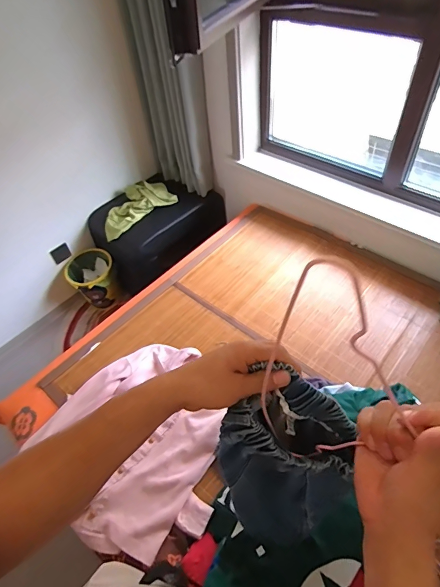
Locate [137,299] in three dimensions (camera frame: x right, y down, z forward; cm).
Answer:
(-31.7, 2.3, 145.4)

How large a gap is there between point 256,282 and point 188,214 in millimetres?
540

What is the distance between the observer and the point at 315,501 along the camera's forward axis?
0.55 meters

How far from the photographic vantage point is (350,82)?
1.66m

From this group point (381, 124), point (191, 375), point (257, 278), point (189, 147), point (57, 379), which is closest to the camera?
point (191, 375)

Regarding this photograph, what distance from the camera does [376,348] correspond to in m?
1.24

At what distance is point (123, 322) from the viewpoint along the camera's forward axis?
138.2 cm

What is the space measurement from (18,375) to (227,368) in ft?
5.88

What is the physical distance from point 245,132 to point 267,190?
29.9 centimetres

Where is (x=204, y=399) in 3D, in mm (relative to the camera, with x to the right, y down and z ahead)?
(-17, 115, 412)

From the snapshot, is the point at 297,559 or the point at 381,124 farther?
the point at 381,124

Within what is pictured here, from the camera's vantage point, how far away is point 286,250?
1598mm

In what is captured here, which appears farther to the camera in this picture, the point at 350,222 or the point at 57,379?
the point at 350,222

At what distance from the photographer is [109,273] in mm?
1834

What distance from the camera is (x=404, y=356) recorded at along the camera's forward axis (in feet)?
4.04

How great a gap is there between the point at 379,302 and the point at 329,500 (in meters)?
0.93

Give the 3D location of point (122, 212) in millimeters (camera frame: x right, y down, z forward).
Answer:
(-463, -385, 1796)

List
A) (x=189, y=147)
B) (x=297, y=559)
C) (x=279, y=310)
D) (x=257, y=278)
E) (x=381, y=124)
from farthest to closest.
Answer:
(x=189, y=147) → (x=381, y=124) → (x=257, y=278) → (x=279, y=310) → (x=297, y=559)

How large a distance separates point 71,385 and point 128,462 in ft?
1.10

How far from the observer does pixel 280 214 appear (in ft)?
5.63

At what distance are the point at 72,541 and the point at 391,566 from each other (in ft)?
3.53

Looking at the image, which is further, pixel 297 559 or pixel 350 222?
pixel 350 222

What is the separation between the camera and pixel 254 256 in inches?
62.43
